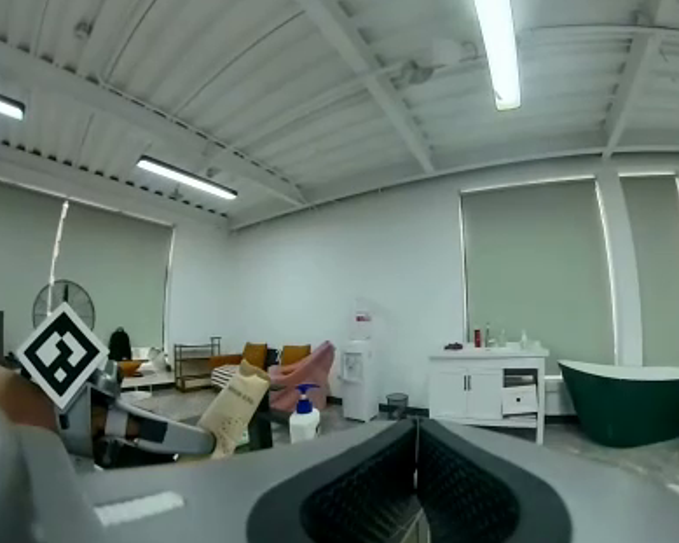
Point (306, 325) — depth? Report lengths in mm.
3582 millimetres
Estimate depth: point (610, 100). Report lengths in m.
1.267 metres
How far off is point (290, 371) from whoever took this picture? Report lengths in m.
2.392 metres
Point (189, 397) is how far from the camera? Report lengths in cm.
333.0 centimetres
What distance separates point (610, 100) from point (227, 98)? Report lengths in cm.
324.1 centimetres
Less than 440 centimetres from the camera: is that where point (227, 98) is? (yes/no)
yes
